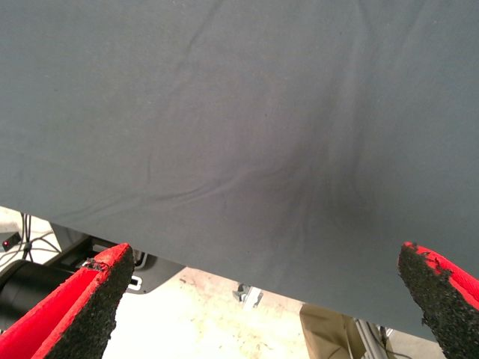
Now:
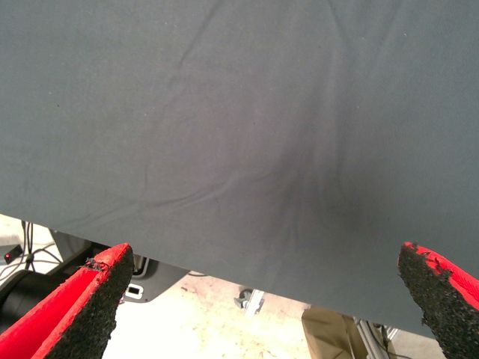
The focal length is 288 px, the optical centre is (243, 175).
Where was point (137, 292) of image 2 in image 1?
[135, 283]
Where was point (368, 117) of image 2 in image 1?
[389, 111]
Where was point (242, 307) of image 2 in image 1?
[241, 300]
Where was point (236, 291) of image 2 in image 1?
[234, 284]
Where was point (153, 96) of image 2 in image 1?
[158, 83]
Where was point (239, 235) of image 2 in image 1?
[246, 233]
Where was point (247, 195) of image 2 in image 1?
[255, 191]
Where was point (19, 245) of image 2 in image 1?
[17, 233]
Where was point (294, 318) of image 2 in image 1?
[292, 312]
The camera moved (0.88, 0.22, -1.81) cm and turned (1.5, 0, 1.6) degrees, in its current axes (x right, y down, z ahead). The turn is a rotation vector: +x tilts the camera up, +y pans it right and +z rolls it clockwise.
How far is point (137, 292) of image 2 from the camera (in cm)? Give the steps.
In image 1: (135, 283)
Lens distortion: small
With the camera's turn undone = (135, 283) rotated by (-1.5, 0, -1.6) degrees = (137, 295)
Parallax in y = 295 - 292 = 3 px, too small to triangulate
Depth ≈ 103.9 cm
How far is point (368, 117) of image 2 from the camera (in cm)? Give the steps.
In image 1: (389, 111)
Lens distortion: small
With the camera's turn undone = (389, 111) rotated by (-1.5, 0, -1.6) degrees = (386, 115)
Parallax in x = 386 - 368 = 18 px
Pixels from centre = 386 - 243 = 143 px
Depth = (focal length × move right - pixels from centre × move ahead) / parallax = (288 × 0.88 - 143 × (-1.81)) / 18 = (253.44 - (-258.83)) / 18 = 512.27 / 18 = 28.5 cm
